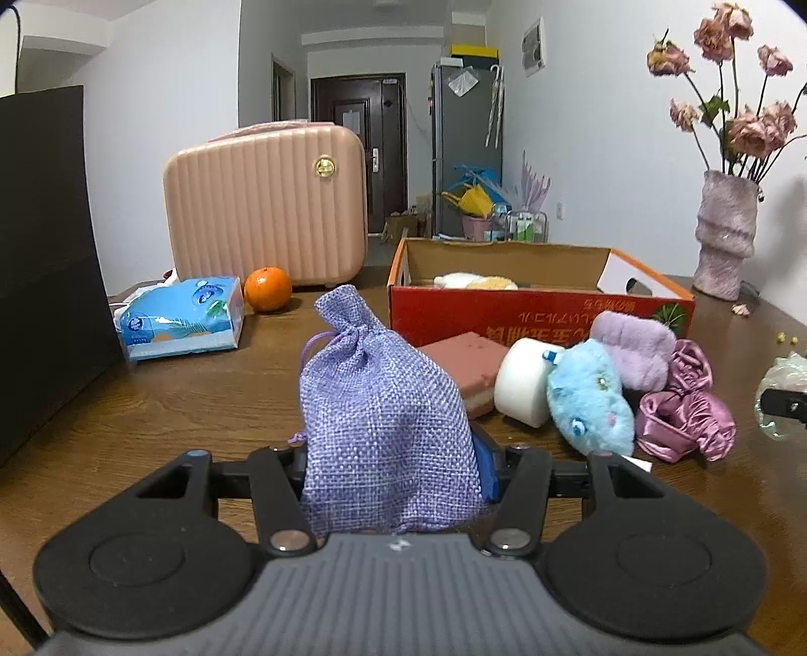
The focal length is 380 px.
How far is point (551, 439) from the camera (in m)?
0.244
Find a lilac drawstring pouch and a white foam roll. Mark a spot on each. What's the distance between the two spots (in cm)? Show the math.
Lilac drawstring pouch: pixel (383, 419), depth: about 11.3 cm
White foam roll: pixel (524, 380), depth: about 23.3 cm
Gap in the image plane: about 8.5 cm
Depth gap = 23.3 - 11.3 = 12.0 cm
Total distance = sqrt(gap in the image plane^2 + depth gap^2) = sqrt(8.5^2 + 12.0^2) = 14.7 cm
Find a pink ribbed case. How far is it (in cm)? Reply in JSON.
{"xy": [265, 207], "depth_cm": 47.2}
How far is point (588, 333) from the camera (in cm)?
33.1
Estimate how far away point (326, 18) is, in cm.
290.7
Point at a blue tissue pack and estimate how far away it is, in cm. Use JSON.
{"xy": [182, 317], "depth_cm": 34.4}
